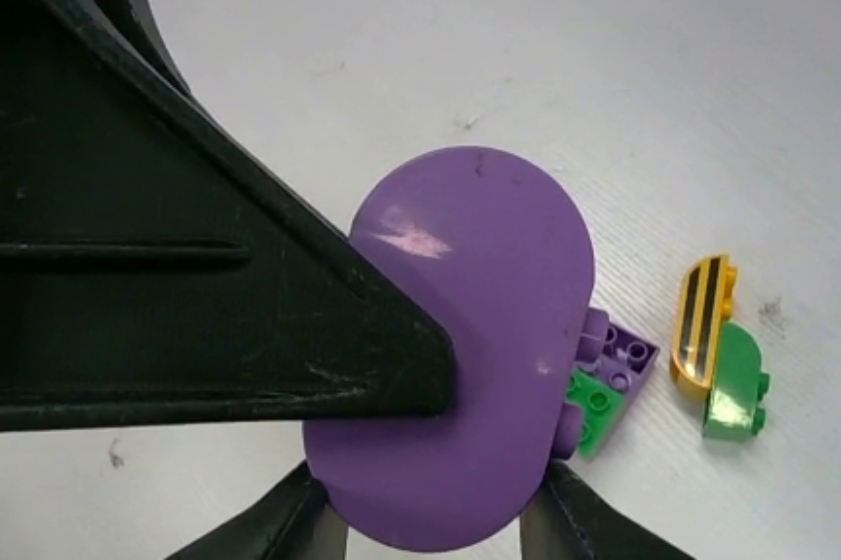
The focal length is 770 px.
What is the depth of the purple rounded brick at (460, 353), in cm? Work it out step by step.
True size ≈ 6.3 cm
Edge pixels: (413, 549), (508, 153)
Apparent size = √((508 - 413)² + (549 - 153)²) = 407 px
Depth = focal length · true size / apparent size = 770 · 6.3 / 407 = 11.9 cm
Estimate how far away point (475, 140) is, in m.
0.425
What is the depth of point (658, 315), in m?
0.373
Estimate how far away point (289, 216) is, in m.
0.108
